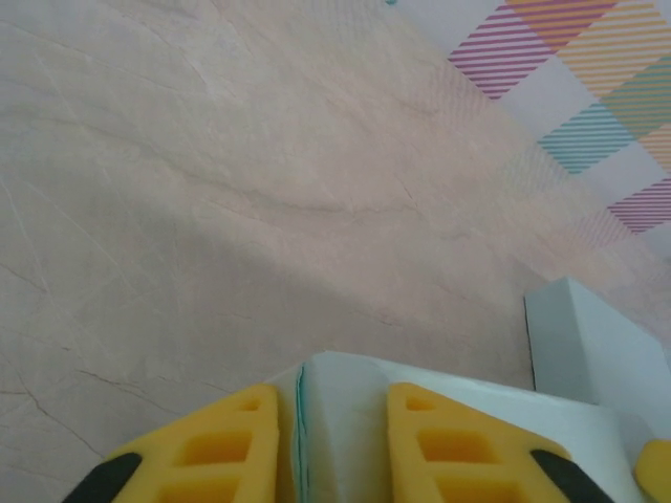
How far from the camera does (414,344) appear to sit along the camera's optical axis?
0.826ft

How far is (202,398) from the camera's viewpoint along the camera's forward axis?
168 mm

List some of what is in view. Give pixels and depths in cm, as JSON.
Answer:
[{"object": "paper box", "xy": [341, 409], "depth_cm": 8.1}, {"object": "pale teal block", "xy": [592, 346], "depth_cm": 29.5}]

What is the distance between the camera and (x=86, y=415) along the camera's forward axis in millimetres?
143

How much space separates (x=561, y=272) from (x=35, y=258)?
43.4cm

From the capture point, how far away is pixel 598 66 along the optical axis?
466 mm

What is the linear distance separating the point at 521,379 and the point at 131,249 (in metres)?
0.274

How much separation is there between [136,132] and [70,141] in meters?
0.031

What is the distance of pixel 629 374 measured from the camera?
31.0cm

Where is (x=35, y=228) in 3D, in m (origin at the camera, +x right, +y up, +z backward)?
(-0.114, 0.009, -0.158)

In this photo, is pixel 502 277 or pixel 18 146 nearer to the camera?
pixel 18 146

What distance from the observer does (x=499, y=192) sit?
0.410 meters

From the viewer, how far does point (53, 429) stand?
137mm

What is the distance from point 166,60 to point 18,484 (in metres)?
0.210

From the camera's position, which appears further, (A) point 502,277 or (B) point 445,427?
(A) point 502,277

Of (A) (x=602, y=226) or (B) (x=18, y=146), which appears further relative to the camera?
(A) (x=602, y=226)

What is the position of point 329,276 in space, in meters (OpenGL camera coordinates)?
(0.000, -0.013, -0.235)

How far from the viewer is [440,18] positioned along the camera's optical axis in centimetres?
45.4
